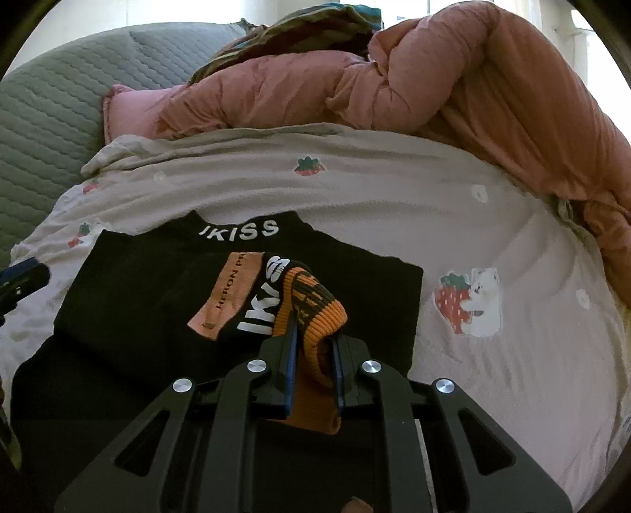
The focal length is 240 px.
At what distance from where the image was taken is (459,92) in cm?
33.9

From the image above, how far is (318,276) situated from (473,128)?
44.3 centimetres

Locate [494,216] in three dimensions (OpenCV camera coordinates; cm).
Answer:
(26.7, -6.3, 28.0)

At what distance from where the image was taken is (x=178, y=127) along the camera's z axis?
1.435ft

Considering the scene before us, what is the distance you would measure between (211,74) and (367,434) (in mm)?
712

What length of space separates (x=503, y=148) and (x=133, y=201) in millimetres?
690

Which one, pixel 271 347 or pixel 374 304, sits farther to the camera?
pixel 374 304

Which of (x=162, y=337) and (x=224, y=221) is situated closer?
(x=162, y=337)

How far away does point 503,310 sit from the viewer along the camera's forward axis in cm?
18.6

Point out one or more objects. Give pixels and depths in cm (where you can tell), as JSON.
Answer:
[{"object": "orange label", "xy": [229, 296]}, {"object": "bunched pink duvet", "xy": [454, 79], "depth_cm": 28.9}]

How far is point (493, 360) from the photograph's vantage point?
0.506ft

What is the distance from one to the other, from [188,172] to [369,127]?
349 millimetres

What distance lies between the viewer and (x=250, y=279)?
156 millimetres

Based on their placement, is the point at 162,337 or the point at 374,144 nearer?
the point at 162,337

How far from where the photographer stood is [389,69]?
334 millimetres

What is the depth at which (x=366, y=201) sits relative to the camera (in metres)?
0.290

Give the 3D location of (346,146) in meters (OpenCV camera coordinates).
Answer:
(0.060, -0.204, 0.400)

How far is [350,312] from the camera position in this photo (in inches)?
7.42
